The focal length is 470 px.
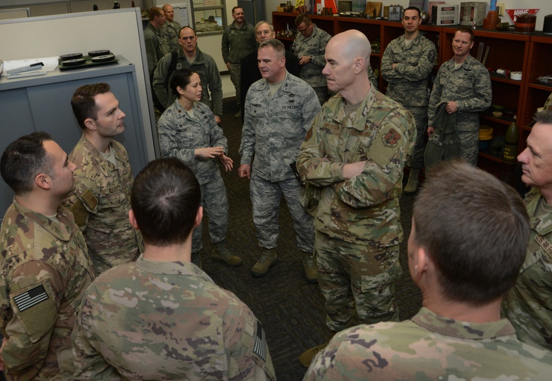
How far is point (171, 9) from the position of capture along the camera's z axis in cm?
733

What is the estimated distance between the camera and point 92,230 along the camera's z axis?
2.54m

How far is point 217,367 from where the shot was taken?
127 centimetres

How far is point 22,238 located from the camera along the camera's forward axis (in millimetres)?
1714

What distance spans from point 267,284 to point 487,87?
2597 millimetres

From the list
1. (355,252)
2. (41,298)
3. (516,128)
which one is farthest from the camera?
(516,128)

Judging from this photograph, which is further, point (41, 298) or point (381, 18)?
point (381, 18)

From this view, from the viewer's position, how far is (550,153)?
1.52 metres

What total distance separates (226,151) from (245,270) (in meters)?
0.93

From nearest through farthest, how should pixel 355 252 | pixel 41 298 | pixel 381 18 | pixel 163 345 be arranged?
pixel 163 345 < pixel 41 298 < pixel 355 252 < pixel 381 18

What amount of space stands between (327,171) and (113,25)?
189cm

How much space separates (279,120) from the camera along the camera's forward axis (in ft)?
10.9

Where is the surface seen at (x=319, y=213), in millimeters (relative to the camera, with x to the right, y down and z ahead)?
(218, 117, 2373)

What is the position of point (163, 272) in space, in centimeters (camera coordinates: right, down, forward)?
(-30, 22, 127)

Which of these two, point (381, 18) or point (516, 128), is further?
point (381, 18)

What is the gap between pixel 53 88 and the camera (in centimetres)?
265

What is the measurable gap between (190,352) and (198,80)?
2.39 metres

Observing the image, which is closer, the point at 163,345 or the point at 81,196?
the point at 163,345

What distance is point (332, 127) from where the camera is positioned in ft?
7.58

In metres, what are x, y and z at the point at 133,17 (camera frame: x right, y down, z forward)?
(-0.95, -1.15, 3.18)

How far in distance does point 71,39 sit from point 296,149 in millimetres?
1632

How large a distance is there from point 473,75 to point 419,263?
3.70 m

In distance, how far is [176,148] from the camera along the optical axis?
10.9 ft
